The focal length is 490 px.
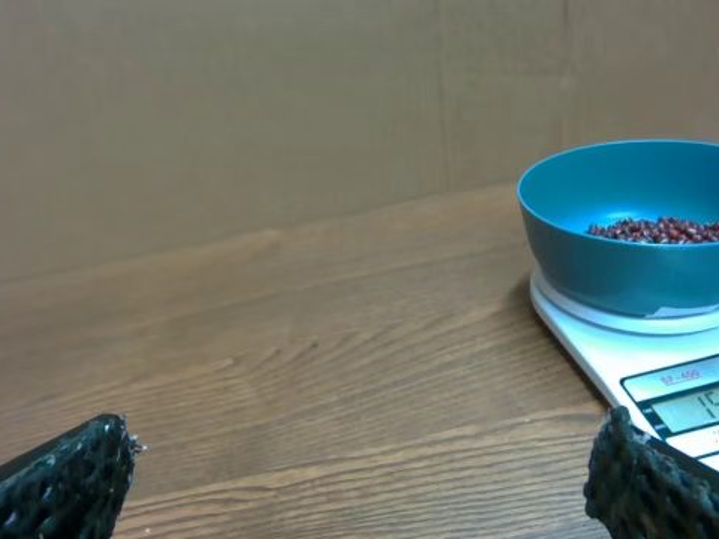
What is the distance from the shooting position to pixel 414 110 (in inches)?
22.33

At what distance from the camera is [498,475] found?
0.27 m

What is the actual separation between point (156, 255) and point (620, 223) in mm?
516

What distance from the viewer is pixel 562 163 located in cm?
37.7

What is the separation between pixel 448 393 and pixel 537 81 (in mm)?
413

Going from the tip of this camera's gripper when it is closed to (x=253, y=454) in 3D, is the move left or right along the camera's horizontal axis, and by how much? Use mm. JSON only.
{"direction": "left", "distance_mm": 68}

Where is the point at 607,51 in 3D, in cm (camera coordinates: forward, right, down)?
(55.4, 28.7, -25.3)

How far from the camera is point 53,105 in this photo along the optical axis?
0.53 metres

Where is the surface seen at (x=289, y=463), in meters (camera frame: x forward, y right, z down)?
(0.300, -0.043, 0.120)

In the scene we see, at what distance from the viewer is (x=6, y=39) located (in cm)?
49.7

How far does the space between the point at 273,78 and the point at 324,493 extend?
433mm

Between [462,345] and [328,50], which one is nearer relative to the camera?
[462,345]

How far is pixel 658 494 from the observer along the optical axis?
76mm

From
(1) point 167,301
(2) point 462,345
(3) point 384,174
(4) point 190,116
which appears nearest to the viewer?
(2) point 462,345

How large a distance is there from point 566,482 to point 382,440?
10.7 cm

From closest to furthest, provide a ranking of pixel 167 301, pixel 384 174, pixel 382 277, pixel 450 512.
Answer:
pixel 450 512
pixel 382 277
pixel 167 301
pixel 384 174

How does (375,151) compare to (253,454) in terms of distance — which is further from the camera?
(375,151)

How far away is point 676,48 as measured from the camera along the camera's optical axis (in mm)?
559

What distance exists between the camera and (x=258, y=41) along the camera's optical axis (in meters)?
0.52

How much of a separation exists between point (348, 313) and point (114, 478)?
0.34 m

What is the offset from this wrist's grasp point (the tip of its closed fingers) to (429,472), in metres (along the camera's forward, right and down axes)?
(0.182, 0.039, 0.082)

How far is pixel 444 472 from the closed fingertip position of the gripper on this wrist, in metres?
0.20

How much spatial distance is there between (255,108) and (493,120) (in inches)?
11.04

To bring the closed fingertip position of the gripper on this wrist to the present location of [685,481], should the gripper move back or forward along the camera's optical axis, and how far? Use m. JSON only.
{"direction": "back", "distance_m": 0.024}

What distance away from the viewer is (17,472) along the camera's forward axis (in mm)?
69

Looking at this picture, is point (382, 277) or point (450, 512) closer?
point (450, 512)

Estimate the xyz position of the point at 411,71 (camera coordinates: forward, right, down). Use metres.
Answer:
(0.545, 0.058, -0.223)
